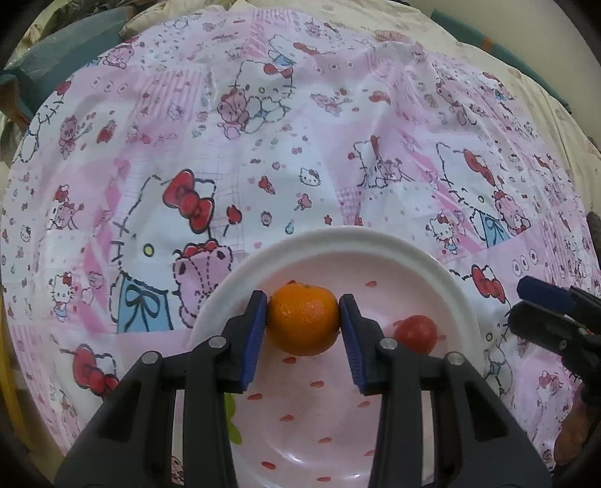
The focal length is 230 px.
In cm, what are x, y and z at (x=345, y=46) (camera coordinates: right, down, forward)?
(8.5, -38.3, 33.0)

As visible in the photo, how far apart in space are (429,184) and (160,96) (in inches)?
12.71

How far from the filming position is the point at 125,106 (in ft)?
0.59

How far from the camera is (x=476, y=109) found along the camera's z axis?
27.7 cm

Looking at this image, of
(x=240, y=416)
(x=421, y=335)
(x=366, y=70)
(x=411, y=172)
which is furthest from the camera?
(x=366, y=70)

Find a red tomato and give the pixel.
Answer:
[416,333]

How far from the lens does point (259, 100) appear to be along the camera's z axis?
0.735ft

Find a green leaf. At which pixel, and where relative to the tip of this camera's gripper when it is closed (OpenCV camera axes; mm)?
[235,432], offset (-39, 77, -34)

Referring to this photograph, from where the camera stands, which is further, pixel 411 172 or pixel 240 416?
pixel 411 172

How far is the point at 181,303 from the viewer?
0.13 m

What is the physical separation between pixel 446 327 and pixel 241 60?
0.37 m

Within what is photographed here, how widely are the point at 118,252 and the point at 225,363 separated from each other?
0.441 ft

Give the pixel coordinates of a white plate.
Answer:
(361, 244)

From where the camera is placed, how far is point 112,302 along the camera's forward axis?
11.9 centimetres

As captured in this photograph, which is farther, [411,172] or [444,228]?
[411,172]

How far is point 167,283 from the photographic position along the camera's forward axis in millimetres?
133

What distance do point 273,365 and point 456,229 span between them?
19.0 cm

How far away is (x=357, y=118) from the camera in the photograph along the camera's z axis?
0.21m

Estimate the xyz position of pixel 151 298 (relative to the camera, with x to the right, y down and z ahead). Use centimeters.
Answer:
(-9.8, 3.8, 12.6)

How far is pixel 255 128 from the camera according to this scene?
0.21 m
